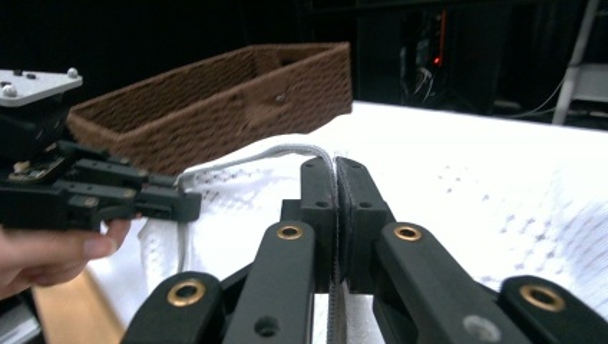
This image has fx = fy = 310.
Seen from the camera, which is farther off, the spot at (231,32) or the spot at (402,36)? spot at (402,36)
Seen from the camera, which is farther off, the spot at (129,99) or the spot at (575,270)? spot at (129,99)
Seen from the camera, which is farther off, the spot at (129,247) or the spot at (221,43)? spot at (221,43)
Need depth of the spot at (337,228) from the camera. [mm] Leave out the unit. 87
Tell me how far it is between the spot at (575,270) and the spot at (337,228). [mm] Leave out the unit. 241
